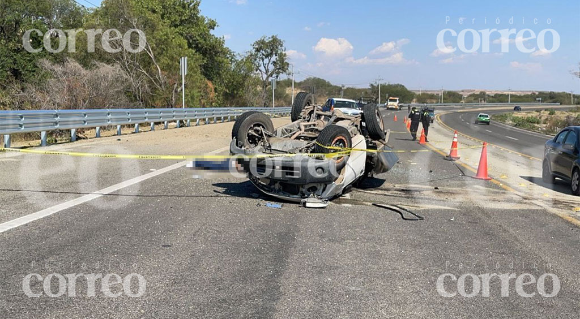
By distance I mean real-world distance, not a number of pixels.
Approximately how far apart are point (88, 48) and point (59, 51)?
24.7 feet

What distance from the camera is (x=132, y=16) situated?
3394 cm

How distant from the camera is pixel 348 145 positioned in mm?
8430

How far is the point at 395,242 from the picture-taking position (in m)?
6.22

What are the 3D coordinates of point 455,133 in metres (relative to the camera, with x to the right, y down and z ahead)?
(5.67, -0.90, 17.52)

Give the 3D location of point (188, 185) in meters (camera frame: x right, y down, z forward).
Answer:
(-1.94, 0.49, 9.81)

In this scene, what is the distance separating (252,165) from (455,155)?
33.5 ft

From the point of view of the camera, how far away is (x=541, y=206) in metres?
8.80

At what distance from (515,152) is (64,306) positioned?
20.5 metres

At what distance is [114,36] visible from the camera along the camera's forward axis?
1262 inches

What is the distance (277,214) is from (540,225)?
12.4 feet

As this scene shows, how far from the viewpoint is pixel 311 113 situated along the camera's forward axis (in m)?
10.2

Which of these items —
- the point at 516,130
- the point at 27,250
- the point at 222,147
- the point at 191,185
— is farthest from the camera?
the point at 516,130

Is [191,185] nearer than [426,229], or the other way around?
[426,229]

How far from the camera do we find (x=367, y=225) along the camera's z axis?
7059 millimetres

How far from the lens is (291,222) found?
714 centimetres

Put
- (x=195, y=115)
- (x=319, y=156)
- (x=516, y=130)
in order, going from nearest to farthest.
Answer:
1. (x=319, y=156)
2. (x=195, y=115)
3. (x=516, y=130)

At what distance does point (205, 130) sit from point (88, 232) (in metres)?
20.5

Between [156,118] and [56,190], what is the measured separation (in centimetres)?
1657

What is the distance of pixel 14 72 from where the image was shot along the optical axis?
130 feet

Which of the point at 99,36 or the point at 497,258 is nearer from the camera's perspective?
the point at 497,258

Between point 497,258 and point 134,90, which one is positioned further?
point 134,90

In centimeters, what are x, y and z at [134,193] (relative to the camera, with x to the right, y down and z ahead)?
(-265, 58, 873)
